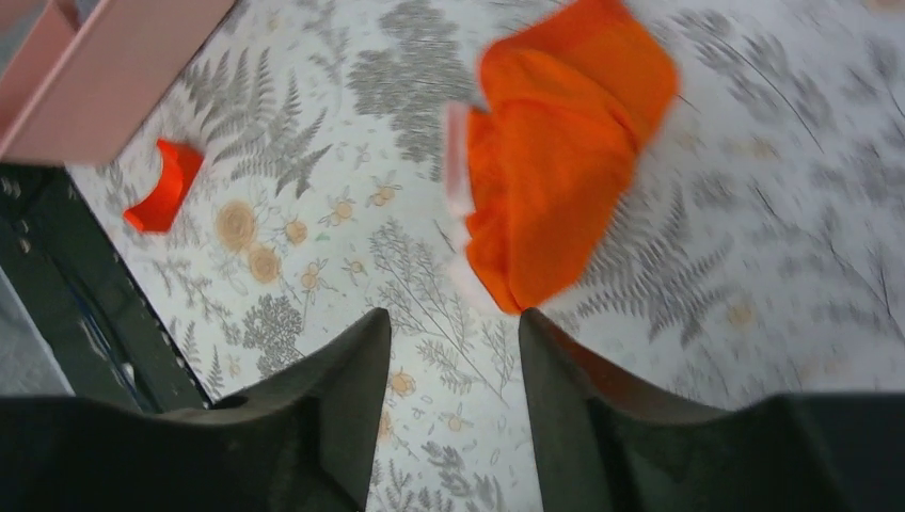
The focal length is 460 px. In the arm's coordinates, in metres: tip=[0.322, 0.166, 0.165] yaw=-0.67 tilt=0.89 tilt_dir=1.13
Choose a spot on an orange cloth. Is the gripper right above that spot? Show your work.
Orange cloth: pixel (580, 77)
Spot straight below the gripper: (513, 290)
Offset right in the image ≈ 0.037 m
Offset up in the image ≈ 0.112 m
Image right, in the arm's axes = (cos(yaw), sin(yaw)) = (cos(-0.67), sin(-0.67)) = (0.784, -0.621)
Image up, in the arm's axes = (-sin(yaw), cos(yaw)) = (0.621, 0.784)
Move = offset right * image right + offset up * image up = 0.037 * (0.784, -0.621) + 0.112 * (0.621, 0.784) = (0.099, 0.065) m
Goal = tip + move = (0.322, 0.166) + (0.099, 0.065) = (0.421, 0.231) m
Length of the move = sqrt(0.099^2 + 0.065^2) = 0.118 m
Lined up (within 0.02 m)? 0.118 >= 0.02, so no
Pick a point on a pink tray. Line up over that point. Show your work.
Pink tray: pixel (89, 75)
Spot straight below the gripper: (513, 290)
Offset right in the image ≈ -0.296 m
Offset up in the image ≈ 0.150 m
Image right, in the arm's axes = (cos(yaw), sin(yaw)) = (cos(-0.67), sin(-0.67)) = (0.784, -0.621)
Image up, in the arm's axes = (-sin(yaw), cos(yaw)) = (0.621, 0.784)
Move = offset right * image right + offset up * image up = -0.296 * (0.784, -0.621) + 0.150 * (0.621, 0.784) = (-0.139, 0.301) m
Goal = tip + move = (0.322, 0.166) + (-0.139, 0.301) = (0.183, 0.467) m
Length of the move = sqrt((-0.139)^2 + 0.301^2) = 0.332 m
Already lined up (within 0.02 m)? 0.332 >= 0.02, so no
